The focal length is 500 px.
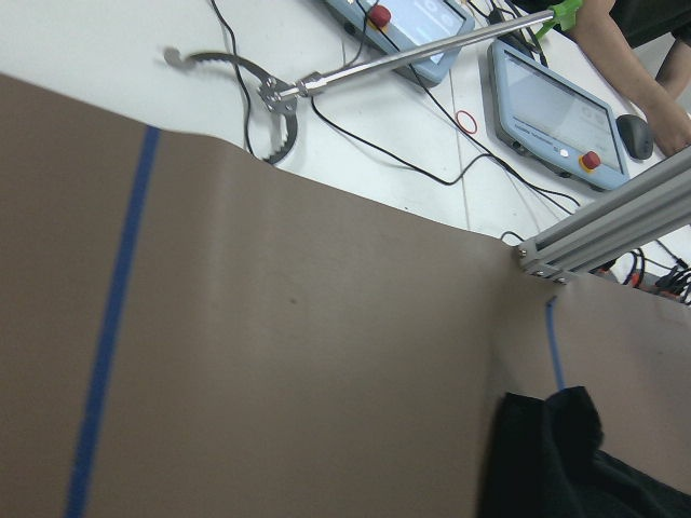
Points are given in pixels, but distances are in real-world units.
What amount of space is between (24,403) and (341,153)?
17.24 inches

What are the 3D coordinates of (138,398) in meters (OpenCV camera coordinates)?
(-0.124, 0.082, 0.301)

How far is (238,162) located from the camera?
0.40m

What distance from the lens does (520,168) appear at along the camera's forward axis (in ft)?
2.59

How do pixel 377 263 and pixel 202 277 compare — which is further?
pixel 377 263

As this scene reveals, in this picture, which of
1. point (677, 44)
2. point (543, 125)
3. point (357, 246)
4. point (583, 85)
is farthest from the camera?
point (677, 44)

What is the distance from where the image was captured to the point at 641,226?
43.1 cm

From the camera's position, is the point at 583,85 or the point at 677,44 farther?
the point at 677,44

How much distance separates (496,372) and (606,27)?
37.54 inches

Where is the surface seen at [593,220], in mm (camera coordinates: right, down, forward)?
(224, -37, 456)

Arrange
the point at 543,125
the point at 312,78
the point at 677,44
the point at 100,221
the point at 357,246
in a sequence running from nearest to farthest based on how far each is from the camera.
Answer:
the point at 100,221, the point at 357,246, the point at 312,78, the point at 543,125, the point at 677,44

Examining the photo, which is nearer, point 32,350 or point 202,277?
point 32,350

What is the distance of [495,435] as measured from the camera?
41.3 cm

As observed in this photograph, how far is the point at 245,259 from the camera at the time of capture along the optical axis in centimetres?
37.2

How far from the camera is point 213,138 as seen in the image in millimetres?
400

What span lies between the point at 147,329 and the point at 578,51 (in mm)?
1099

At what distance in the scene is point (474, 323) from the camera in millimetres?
458

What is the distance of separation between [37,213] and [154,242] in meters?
0.07

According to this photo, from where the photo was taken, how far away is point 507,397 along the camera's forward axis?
43.8 cm

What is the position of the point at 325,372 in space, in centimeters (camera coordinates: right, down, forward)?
(-1.5, 8.1, 36.7)

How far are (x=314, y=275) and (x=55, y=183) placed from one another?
0.19 metres

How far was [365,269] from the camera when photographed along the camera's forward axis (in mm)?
423

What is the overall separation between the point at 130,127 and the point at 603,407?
0.49m
